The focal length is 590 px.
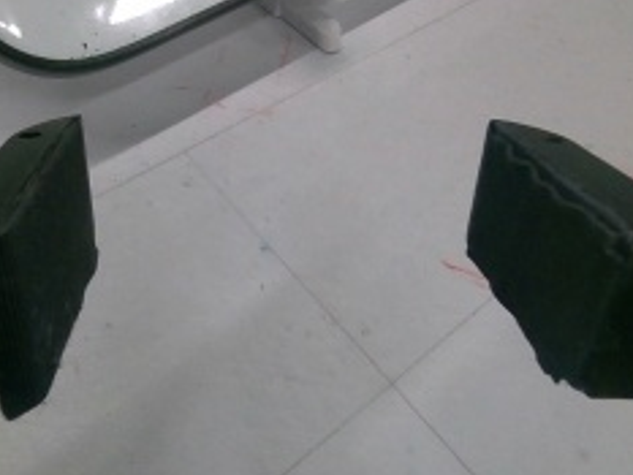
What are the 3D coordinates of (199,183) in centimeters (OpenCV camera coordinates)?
(-3.6, -1.7, 17.8)

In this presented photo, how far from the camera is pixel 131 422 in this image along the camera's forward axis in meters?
0.137

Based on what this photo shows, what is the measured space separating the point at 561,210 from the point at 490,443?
81 millimetres

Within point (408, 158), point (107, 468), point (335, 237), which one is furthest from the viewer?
point (408, 158)

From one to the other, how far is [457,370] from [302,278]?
0.047 m

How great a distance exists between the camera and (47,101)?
0.187 m

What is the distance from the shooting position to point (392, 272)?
0.172m

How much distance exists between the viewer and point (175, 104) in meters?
0.194

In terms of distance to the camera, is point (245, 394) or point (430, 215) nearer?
point (245, 394)

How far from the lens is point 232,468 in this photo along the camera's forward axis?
13.6 centimetres

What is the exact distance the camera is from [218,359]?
150 mm

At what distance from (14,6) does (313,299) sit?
4.41 inches

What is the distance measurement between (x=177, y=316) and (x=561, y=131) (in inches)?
5.80

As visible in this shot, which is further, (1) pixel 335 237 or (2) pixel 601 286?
(1) pixel 335 237

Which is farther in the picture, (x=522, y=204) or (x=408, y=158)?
(x=408, y=158)

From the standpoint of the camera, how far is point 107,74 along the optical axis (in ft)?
0.648

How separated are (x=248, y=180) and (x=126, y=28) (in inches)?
2.26

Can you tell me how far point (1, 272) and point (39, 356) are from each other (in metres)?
0.015

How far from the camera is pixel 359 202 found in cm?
18.4

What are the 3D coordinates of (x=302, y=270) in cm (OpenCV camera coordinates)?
(-0.4, 0.9, 16.8)

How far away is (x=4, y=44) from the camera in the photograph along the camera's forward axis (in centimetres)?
14.4

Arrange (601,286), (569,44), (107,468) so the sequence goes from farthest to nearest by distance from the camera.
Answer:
1. (569,44)
2. (107,468)
3. (601,286)

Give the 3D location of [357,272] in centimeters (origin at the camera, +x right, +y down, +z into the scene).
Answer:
(1.1, 1.0, 17.0)
